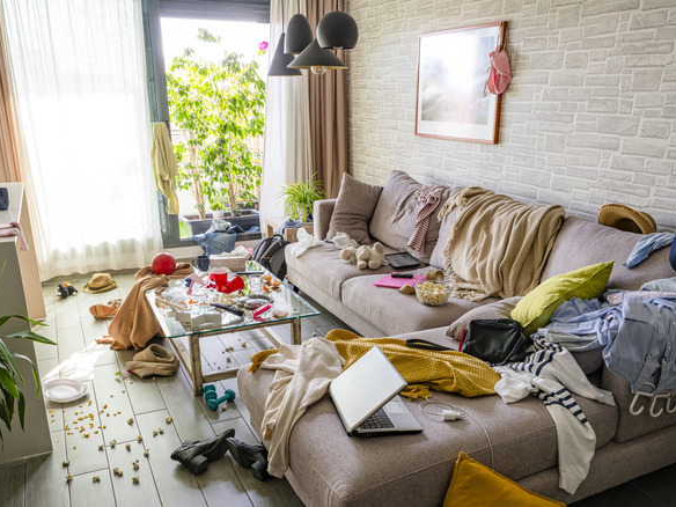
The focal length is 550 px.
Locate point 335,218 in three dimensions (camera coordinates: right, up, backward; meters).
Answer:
(-0.02, 0.26, -4.15)

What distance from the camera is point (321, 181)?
5303 millimetres

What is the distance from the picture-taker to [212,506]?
2092 millimetres

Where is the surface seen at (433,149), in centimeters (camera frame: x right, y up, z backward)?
(73, 79, -419)

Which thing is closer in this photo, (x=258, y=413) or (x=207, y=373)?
(x=258, y=413)

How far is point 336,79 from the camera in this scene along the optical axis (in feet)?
16.8

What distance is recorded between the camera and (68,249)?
4661 millimetres

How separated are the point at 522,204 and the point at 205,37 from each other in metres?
3.24

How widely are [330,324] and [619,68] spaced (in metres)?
2.27

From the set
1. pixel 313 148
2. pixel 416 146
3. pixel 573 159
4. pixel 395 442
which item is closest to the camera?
pixel 395 442

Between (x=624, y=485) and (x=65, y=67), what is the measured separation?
14.9 feet

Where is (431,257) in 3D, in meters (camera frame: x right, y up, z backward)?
(0.62, -0.03, -3.67)

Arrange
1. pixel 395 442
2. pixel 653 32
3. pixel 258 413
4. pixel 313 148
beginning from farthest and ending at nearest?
pixel 313 148
pixel 653 32
pixel 258 413
pixel 395 442

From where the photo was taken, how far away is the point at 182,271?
353 centimetres

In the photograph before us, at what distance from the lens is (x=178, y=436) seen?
2532 millimetres

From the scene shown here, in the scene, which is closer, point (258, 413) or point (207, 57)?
point (258, 413)

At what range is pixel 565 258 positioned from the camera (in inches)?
107

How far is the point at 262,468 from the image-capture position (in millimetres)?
2230

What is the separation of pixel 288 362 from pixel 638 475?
1414 millimetres

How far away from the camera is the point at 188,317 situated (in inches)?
108

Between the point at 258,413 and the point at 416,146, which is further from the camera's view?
the point at 416,146

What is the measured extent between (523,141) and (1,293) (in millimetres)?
2866

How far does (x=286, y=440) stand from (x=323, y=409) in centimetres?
16
